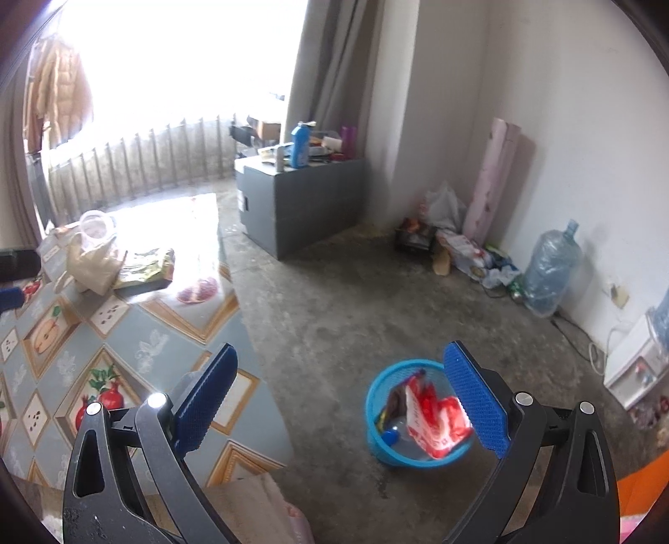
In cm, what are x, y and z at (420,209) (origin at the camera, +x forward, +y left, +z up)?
(134.0, -43.8, 37.5)

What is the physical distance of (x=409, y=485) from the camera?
0.452 m

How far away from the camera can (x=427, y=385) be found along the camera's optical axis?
1.700 ft

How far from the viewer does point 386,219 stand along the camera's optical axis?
1317 millimetres

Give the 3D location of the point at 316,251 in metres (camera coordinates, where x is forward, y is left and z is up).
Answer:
(1.182, 0.115, 0.115)

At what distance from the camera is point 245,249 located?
1150 millimetres

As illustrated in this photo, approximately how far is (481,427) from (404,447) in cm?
41.2

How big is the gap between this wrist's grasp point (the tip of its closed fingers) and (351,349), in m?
0.680

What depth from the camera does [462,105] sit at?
107.5cm

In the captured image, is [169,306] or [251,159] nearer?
[169,306]

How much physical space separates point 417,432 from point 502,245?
1319 mm

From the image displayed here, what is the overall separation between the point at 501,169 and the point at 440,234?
19.38 inches

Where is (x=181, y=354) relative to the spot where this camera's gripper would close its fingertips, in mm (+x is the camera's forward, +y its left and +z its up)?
(77, 158, -40)

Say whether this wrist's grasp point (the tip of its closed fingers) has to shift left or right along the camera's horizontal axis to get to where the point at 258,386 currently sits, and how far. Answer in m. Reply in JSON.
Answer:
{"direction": "left", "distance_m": 0.076}

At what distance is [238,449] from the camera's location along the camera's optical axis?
6.07 inches

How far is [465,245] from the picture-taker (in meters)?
1.164

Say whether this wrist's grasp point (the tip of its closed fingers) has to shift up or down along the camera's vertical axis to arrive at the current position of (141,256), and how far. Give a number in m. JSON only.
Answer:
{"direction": "up", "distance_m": 0.068}

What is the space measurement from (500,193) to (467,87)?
2.087 ft

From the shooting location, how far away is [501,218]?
1.258 meters

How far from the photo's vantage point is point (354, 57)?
3.229 feet

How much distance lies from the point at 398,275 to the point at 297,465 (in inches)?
33.23

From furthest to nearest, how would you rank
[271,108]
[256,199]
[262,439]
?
1. [271,108]
2. [256,199]
3. [262,439]

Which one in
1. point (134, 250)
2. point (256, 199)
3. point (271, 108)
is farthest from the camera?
point (271, 108)

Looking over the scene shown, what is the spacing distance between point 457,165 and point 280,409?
1509 millimetres

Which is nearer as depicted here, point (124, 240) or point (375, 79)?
point (124, 240)

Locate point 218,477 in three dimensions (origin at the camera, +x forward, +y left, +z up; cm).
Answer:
(13.1, 9.3, -15.2)
